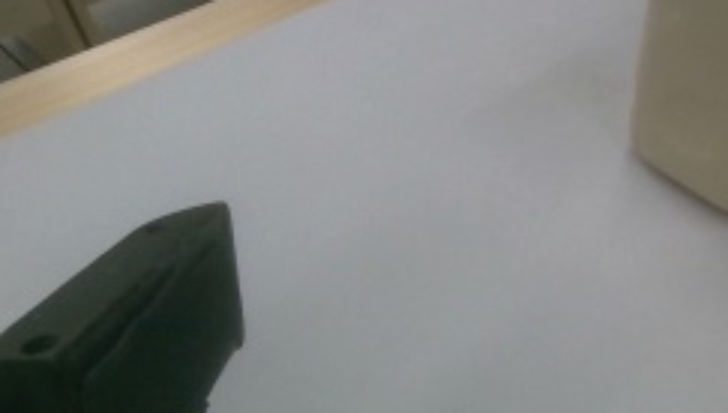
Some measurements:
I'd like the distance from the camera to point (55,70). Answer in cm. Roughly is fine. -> 47 cm.
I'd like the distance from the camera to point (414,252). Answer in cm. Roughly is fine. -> 28 cm.
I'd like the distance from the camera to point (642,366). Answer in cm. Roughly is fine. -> 23 cm.
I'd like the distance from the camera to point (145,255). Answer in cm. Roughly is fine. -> 8 cm.
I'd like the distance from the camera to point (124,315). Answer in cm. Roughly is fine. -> 7 cm.
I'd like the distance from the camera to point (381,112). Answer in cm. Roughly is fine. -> 35 cm.
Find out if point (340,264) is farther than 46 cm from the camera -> Nope.
